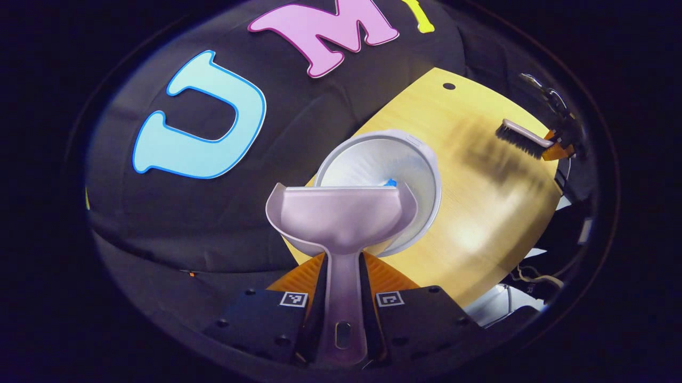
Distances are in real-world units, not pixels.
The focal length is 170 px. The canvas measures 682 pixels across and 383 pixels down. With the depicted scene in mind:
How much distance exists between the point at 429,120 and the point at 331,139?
35.2 cm

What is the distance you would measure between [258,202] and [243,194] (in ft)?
0.247

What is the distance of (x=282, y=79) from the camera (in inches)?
12.54

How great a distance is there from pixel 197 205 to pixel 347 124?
60.4 cm

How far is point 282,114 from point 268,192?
1.040 feet

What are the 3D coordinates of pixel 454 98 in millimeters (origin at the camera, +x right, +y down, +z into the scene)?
(408, -394, 414)

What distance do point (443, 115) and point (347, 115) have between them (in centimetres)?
33.6

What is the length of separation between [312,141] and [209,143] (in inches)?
12.92

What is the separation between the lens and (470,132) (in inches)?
14.82

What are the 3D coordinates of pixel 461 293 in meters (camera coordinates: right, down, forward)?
(0.322, 0.301, 0.294)

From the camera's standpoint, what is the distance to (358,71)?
1.297 ft

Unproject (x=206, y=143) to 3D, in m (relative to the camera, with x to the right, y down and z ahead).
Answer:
(-0.344, -0.150, 0.317)

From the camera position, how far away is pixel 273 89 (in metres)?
0.328

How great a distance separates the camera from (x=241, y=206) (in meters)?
0.540

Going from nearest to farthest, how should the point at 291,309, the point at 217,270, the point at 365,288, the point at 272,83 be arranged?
the point at 291,309
the point at 365,288
the point at 272,83
the point at 217,270

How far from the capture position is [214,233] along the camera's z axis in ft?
1.681

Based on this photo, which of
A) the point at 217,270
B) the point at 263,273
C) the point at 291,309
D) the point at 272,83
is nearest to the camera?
the point at 291,309

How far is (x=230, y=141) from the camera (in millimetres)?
363

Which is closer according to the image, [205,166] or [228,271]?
[205,166]

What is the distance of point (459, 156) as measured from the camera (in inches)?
15.46

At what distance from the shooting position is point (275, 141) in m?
0.455

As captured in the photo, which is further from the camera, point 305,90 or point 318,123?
point 318,123
